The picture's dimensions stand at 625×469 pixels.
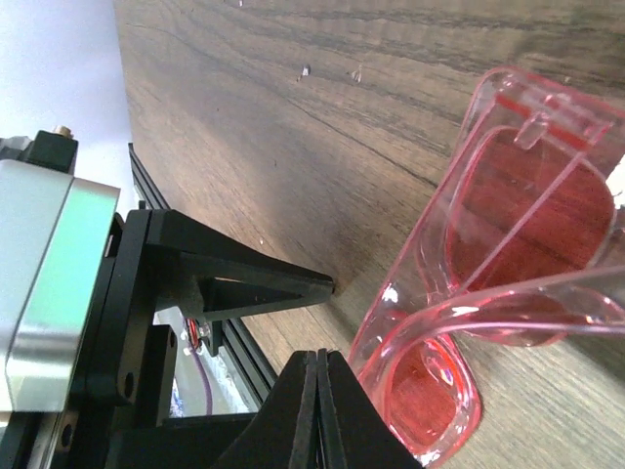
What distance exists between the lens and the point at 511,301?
3.92 inches

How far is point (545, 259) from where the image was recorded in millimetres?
91

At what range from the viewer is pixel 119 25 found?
1.530ft

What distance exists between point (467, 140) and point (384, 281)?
0.06 metres

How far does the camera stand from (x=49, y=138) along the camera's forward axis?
3.36 inches

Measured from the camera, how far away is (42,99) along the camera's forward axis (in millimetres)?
522

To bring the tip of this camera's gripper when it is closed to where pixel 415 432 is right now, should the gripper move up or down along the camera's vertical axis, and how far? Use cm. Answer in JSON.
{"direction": "down", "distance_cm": 4.0}

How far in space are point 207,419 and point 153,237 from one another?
6.7 centimetres

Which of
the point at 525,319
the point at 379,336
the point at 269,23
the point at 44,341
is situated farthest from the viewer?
the point at 269,23

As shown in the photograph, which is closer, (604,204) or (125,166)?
(604,204)

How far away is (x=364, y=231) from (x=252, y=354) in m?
0.19

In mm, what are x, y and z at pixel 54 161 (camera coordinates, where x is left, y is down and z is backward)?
(57, -16, -84)

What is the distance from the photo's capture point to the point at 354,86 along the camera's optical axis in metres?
0.13

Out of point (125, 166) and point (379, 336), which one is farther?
point (125, 166)

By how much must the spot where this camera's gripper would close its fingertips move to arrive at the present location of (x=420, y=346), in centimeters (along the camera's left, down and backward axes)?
(-3.7, 0.5, -3.7)

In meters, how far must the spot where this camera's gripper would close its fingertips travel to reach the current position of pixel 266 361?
0.20

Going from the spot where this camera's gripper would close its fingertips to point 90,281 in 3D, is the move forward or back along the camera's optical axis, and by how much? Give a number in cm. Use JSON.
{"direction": "back", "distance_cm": 2.3}

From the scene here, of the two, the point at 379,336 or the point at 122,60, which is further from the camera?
the point at 122,60

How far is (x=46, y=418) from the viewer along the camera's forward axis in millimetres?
108

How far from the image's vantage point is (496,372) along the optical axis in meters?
0.11

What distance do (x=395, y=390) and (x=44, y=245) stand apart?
0.13m

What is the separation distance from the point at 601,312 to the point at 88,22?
63.2 centimetres

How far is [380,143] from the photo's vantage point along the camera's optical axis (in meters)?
0.13

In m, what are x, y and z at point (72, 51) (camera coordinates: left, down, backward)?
(0.323, -0.249, -0.512)

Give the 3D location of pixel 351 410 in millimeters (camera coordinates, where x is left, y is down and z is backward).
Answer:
(-7, 30, -64)

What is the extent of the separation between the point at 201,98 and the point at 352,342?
0.661ft

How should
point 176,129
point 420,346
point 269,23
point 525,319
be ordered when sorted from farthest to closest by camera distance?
1. point 176,129
2. point 269,23
3. point 420,346
4. point 525,319
